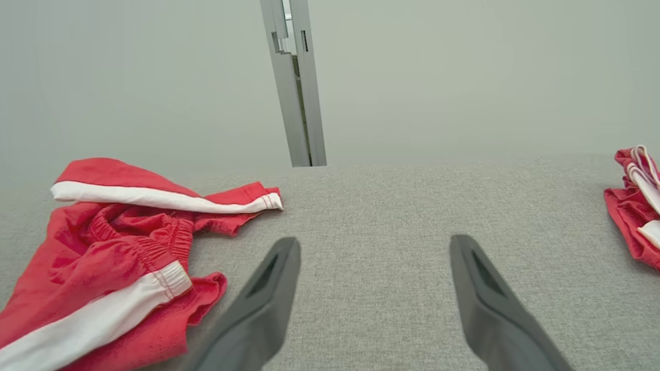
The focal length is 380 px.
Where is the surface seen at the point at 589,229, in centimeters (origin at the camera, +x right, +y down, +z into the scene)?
(22.0, 3.7, 29.8)

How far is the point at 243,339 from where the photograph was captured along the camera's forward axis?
0.075 meters

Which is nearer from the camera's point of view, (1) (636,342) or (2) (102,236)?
(1) (636,342)

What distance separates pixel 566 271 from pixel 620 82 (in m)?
0.588

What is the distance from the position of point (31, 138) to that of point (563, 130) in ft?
3.697

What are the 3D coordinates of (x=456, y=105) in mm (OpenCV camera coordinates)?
(242, -151, 712)

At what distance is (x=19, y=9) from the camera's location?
74.9cm

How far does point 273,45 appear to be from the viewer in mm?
717

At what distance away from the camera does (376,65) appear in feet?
2.306

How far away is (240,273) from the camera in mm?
291

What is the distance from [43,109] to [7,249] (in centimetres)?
59.6

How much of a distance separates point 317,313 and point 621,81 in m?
0.725

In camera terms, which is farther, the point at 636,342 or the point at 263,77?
the point at 263,77

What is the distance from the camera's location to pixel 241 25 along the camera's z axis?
70.7 cm

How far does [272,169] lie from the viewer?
48.2 cm

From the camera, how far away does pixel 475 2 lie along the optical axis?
634 millimetres

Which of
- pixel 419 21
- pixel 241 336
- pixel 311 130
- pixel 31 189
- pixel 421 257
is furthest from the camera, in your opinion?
pixel 311 130

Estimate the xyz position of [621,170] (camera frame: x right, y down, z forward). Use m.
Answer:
(0.334, -0.018, 0.402)

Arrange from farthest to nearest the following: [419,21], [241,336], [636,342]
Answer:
[419,21] > [636,342] > [241,336]

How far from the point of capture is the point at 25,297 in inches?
9.49

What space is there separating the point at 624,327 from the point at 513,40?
1.881ft

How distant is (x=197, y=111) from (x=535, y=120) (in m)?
0.665

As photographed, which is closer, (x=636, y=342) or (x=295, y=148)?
(x=636, y=342)
